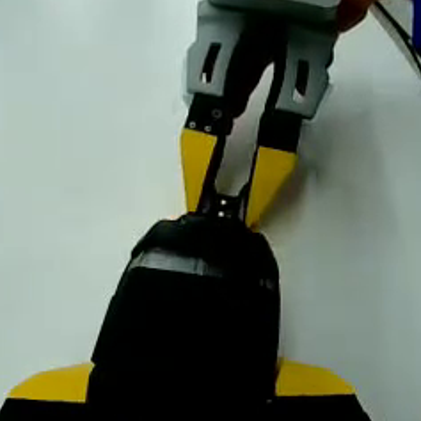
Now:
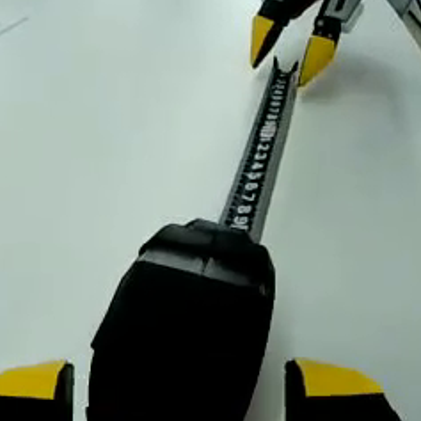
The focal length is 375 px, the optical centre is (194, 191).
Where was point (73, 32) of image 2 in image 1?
[42, 41]
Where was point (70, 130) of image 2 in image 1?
[47, 138]
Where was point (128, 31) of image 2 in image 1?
[97, 36]
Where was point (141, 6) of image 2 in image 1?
[107, 11]
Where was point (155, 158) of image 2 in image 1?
[135, 161]
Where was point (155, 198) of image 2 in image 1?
[139, 199]
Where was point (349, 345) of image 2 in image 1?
[346, 329]
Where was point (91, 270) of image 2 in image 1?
[82, 277]
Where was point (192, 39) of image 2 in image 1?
[161, 41]
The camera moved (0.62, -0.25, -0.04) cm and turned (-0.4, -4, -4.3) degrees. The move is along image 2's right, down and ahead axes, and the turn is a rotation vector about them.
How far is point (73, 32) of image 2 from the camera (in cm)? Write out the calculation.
Same point in image 1: (42, 41)
Lens distortion: too large to triangulate
Estimated depth ≈ 43.8 cm
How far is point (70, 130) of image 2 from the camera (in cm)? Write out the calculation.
Same point in image 1: (47, 138)
Lens distortion: too large to triangulate
Estimated depth ≈ 28.4 cm
